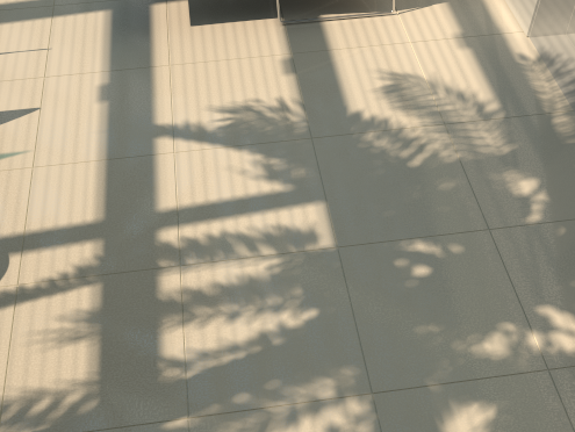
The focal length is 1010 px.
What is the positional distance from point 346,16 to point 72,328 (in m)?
3.60

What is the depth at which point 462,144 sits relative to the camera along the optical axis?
20.3 feet

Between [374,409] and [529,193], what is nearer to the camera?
[374,409]

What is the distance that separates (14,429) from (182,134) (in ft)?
8.30

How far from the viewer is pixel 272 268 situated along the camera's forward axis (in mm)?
5316

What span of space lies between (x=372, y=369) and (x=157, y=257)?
1444 millimetres

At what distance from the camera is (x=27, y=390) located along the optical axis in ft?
15.4

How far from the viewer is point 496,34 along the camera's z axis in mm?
7374

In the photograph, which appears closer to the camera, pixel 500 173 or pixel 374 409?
pixel 374 409

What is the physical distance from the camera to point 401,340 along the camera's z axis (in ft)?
15.6

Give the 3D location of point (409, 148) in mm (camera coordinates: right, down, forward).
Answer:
(728, -397, 6203)

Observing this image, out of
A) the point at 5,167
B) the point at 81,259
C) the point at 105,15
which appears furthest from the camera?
the point at 105,15

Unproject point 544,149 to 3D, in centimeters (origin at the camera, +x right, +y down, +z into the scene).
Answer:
(152, -40, 609)

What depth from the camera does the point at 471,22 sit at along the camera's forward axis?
7542mm

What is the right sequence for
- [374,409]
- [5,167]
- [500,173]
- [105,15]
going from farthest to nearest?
[105,15], [5,167], [500,173], [374,409]

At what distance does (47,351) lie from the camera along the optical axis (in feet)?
16.1

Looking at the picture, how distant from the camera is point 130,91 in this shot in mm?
7021

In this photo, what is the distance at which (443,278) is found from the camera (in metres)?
5.14

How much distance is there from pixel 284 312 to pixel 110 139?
6.68ft

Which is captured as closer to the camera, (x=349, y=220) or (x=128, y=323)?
(x=128, y=323)

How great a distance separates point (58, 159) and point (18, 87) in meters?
1.01

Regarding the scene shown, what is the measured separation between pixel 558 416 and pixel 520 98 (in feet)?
9.35

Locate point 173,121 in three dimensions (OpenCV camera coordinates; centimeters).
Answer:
(-69, -56, 666)
